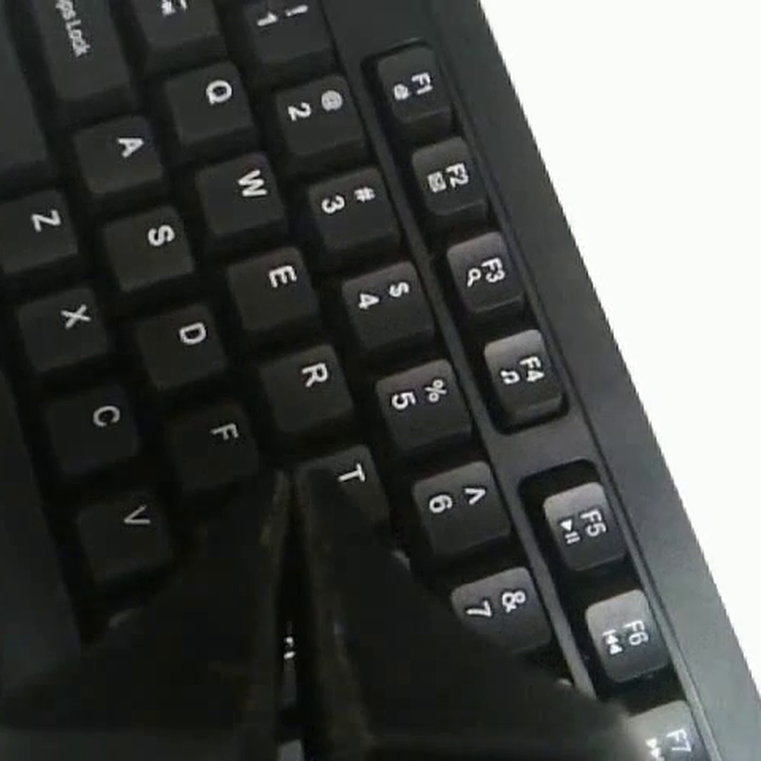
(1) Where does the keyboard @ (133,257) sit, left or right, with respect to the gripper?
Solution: Left
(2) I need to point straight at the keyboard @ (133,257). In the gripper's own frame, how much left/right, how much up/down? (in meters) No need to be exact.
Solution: Left: 0.03 meters / up: 0.04 meters
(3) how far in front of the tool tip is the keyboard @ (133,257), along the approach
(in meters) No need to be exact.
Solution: 0.04 meters
